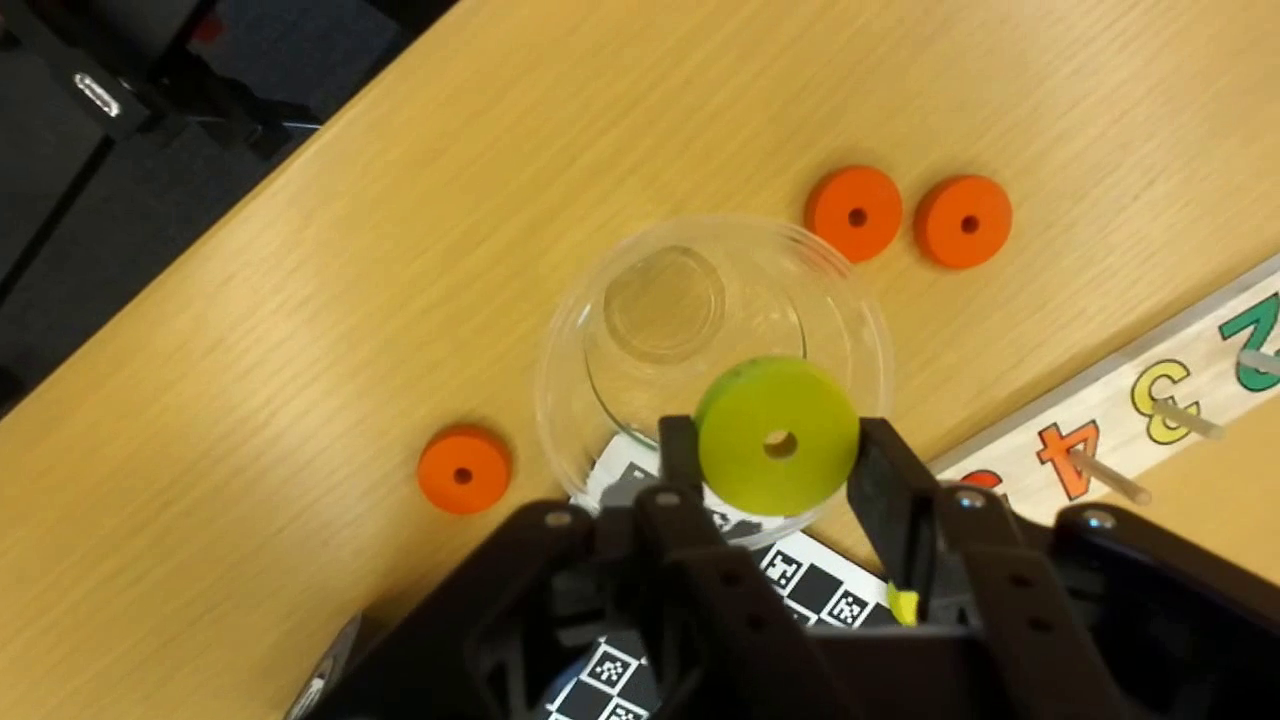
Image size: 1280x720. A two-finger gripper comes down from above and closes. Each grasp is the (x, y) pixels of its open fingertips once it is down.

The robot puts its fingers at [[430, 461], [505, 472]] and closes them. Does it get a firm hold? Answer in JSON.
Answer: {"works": false, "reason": "too_narrow"}

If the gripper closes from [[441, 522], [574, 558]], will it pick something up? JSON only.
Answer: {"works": false, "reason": "misses"}

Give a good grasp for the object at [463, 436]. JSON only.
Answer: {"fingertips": [[396, 445], [536, 484]]}

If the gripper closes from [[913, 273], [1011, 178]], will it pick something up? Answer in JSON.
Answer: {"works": true}

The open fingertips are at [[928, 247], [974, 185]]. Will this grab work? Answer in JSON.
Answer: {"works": false, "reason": "too_narrow"}

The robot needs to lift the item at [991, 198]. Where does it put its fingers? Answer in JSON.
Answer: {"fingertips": [[935, 291], [982, 146]]}

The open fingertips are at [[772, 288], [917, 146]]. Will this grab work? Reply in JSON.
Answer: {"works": true}

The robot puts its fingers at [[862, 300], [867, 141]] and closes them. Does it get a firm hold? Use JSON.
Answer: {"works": true}

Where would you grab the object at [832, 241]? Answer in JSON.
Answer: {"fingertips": [[813, 154], [873, 280]]}

